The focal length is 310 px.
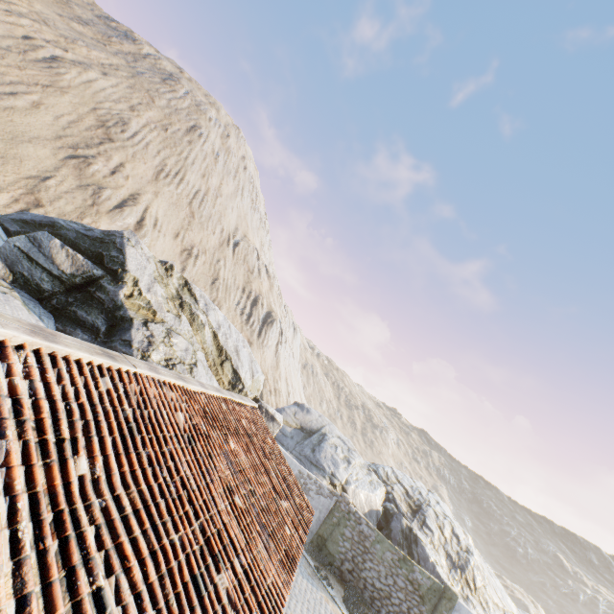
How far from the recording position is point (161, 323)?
583 inches

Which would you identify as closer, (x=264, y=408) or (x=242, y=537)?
(x=242, y=537)

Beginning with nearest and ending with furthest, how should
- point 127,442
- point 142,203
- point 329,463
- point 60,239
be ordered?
point 127,442 → point 60,239 → point 329,463 → point 142,203

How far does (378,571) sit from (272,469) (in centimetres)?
1196

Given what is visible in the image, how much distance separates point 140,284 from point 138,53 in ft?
220

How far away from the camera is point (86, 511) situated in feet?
9.13

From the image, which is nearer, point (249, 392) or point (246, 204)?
point (249, 392)

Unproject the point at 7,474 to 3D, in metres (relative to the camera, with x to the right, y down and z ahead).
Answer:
(-2.29, 1.28, 2.35)

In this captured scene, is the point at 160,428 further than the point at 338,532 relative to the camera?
No

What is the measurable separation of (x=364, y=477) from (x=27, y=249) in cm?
2245

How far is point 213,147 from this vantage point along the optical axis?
59094mm

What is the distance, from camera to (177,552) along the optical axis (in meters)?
3.49

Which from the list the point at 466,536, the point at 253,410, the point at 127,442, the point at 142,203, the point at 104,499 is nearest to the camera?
the point at 104,499

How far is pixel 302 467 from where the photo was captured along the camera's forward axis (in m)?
17.4

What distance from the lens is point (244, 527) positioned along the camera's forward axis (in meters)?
5.31

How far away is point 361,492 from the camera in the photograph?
1933 centimetres

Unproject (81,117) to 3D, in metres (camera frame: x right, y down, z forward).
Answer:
(-25.78, -21.62, 35.03)

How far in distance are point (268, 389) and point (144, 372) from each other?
35749 mm

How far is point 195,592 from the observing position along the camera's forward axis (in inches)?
135

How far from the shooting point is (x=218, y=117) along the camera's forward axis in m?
68.6

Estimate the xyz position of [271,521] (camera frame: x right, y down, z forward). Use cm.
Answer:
(-75, 457, 654)

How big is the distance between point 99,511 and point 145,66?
74450mm

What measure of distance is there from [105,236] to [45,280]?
12.6 ft
